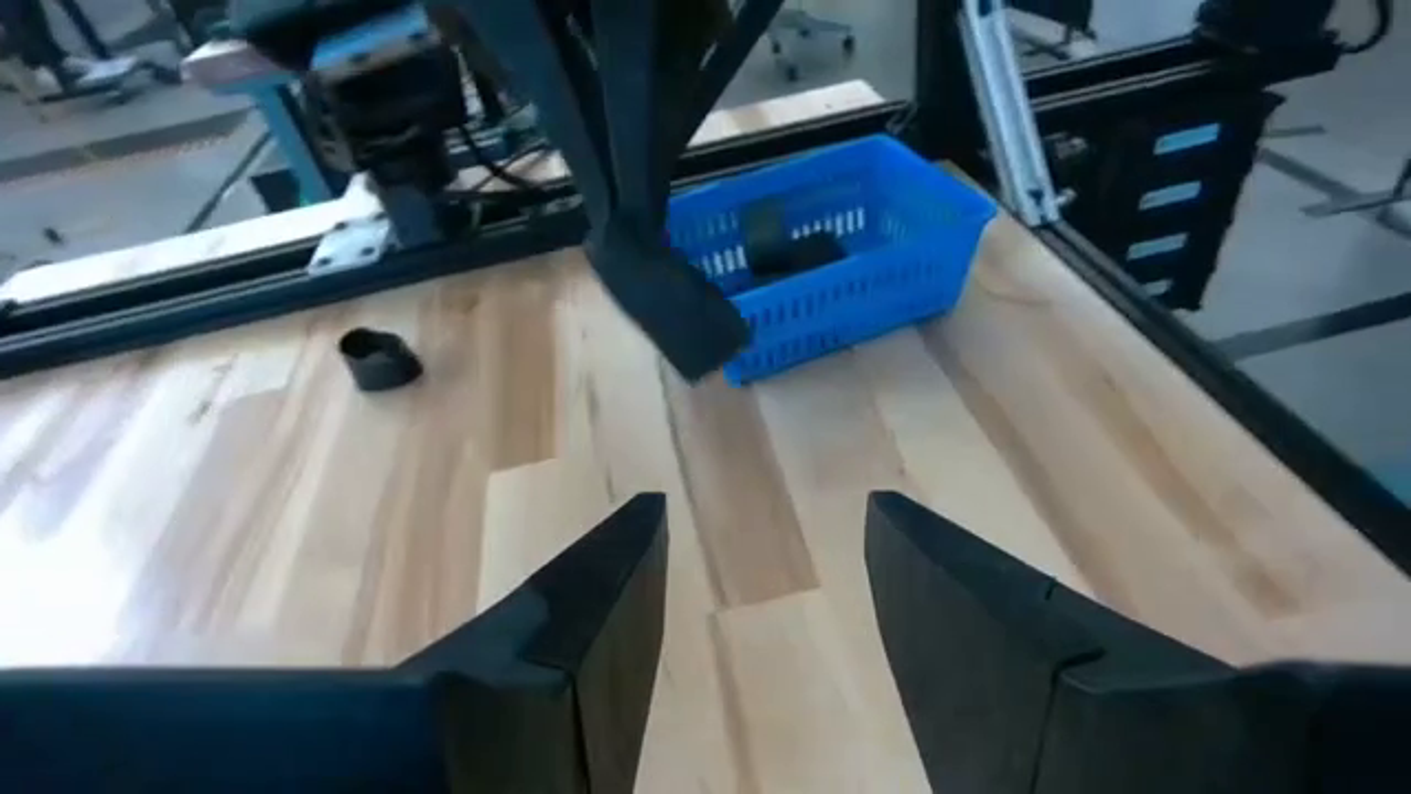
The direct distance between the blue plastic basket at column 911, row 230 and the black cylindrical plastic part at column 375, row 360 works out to 12.0 inches.
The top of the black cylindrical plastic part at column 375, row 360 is 0.7 inches above the tabletop.
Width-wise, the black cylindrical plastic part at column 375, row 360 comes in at 1.3 inches.
